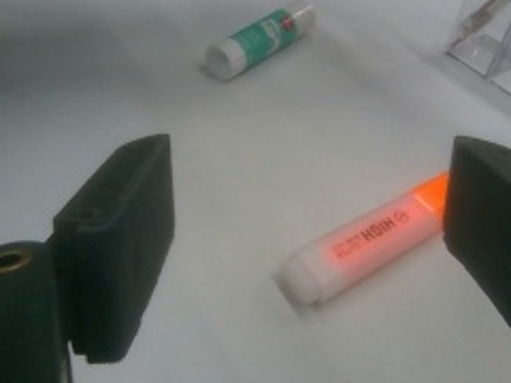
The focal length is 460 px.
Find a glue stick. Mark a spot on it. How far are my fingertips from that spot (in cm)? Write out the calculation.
Where the fingertips would meet: at (304, 161), depth ≈ 11.2 cm
Glue stick: at (341, 256), depth ≈ 20.5 cm
Ahead = object depth - fingertip depth = 20.5 - 11.2 = 9.3 cm
Right of the fingertips ≈ 2.4 cm
Down from the fingertips ≈ 4.8 cm
Distance = √(ahead² + right² + down²) = √(9.3² + 2.4² + 4.8²) = 10.7 cm
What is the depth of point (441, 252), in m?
0.23
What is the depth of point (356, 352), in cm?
18.9
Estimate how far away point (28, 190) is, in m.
0.23
